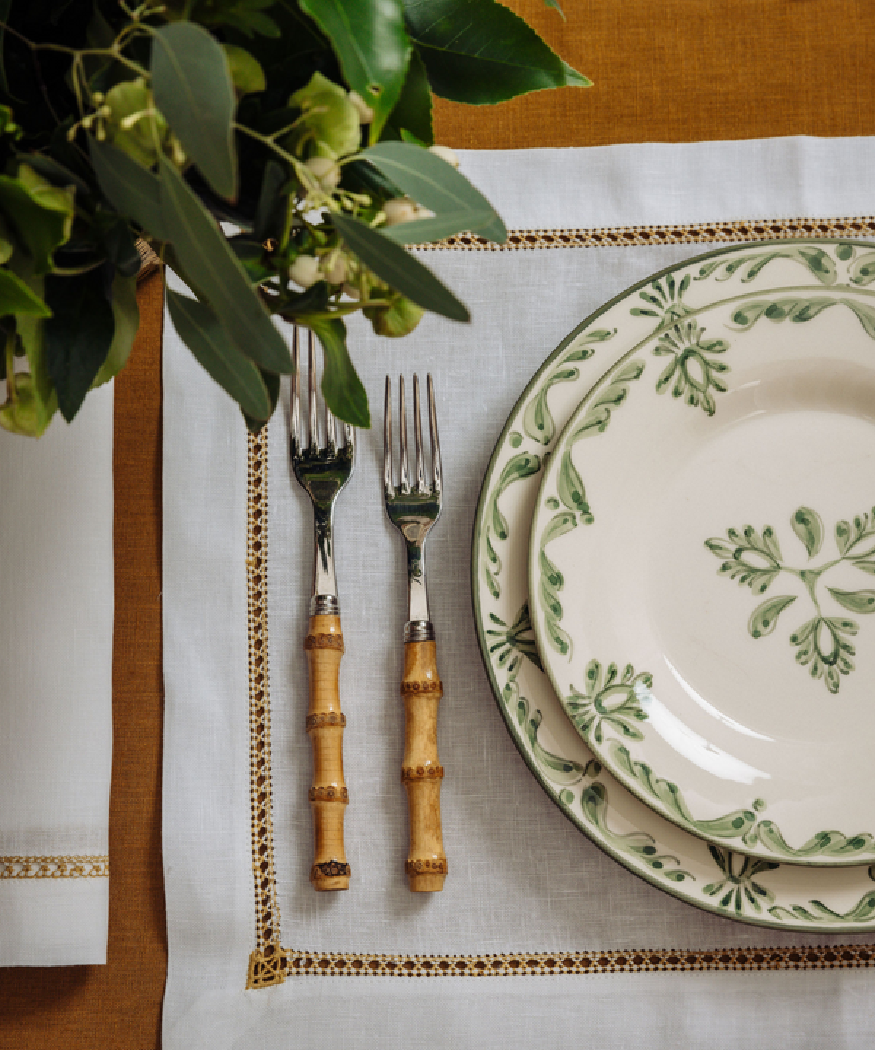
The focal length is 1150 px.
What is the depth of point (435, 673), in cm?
45.4
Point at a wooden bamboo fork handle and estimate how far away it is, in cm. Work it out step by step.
Position in the image: (327, 750)
Opposite edges: (324, 616), (330, 887)
Span in pixels = √((330 - 324)² + (887 - 616)²) = 271 px
Real span ≈ 10.6 cm
Distance = focal length × real span / span in pixels = 1150 × 10.6 / 271 = 45.0 cm
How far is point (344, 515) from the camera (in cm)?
47.1
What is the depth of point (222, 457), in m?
0.475
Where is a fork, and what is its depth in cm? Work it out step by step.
Position in the image: (321, 620)
Opposite edges: (312, 336), (330, 887)
Span in pixels = √((330 - 312)² + (887 - 336)²) = 551 px
Real span ≈ 21.7 cm
Distance = focal length × real span / span in pixels = 1150 × 21.7 / 551 = 45.3 cm
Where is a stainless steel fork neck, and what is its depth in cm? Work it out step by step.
Position in the image: (324, 562)
Opposite edges: (323, 505), (324, 614)
Span in pixels = √((324 - 323)² + (614 - 505)²) = 109 px
Real span ≈ 4.4 cm
Distance = focal length × real span / span in pixels = 1150 × 4.4 / 109 = 46.4 cm
